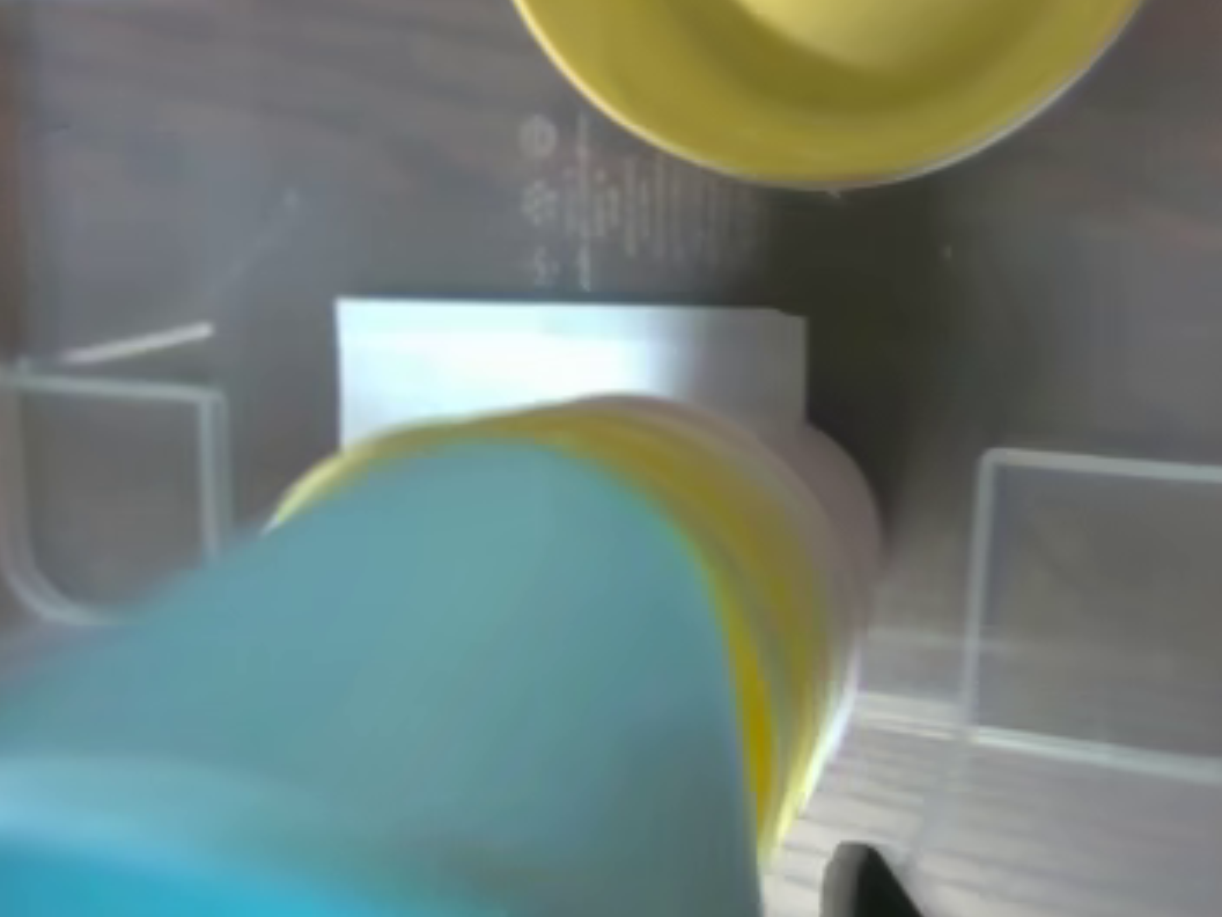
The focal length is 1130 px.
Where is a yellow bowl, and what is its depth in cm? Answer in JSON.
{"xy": [821, 43], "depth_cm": 20.8}
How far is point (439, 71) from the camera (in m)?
0.27
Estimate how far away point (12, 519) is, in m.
0.33
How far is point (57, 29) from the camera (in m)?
0.30
